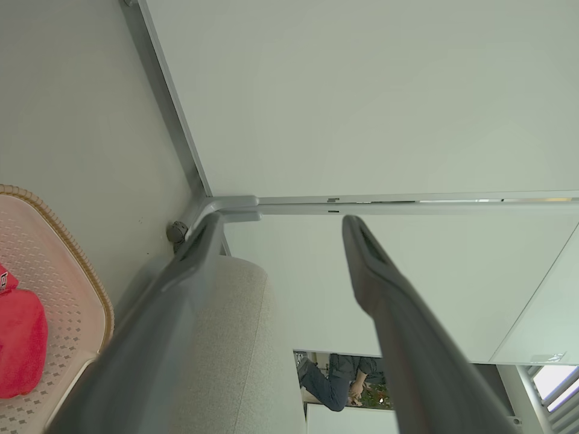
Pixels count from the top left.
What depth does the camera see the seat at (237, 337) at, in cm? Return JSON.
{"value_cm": 57.9}

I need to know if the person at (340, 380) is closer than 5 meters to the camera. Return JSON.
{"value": true}

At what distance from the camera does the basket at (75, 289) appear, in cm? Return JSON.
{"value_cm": 42.4}

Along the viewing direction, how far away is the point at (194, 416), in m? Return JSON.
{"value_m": 0.466}

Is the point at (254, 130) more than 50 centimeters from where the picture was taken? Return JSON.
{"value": true}

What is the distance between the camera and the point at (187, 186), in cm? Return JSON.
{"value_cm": 97.2}

